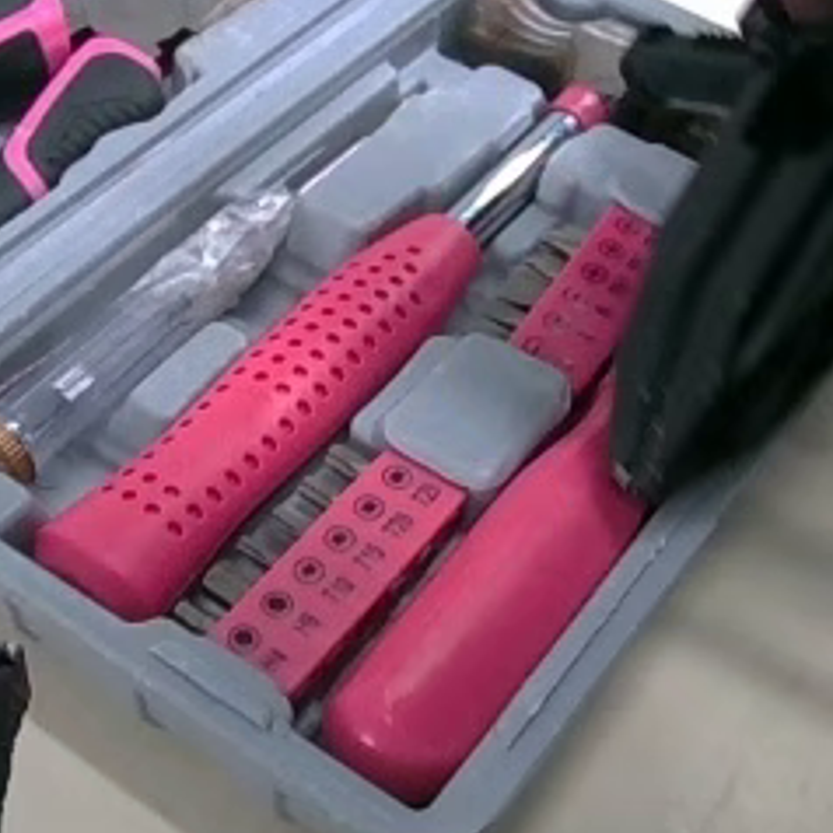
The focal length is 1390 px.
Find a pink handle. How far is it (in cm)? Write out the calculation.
Pixel: (474, 589)
Opposite edges: (452, 549), (557, 636)
Apparent size = √((557 - 452)² + (636 - 549)²) = 136 px
True size ≈ 2.1 cm
Depth = focal length × true size / apparent size = 1390 × 2.1 / 136 = 21.5 cm
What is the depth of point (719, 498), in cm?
21.2
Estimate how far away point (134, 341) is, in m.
0.237
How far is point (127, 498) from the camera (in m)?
0.212
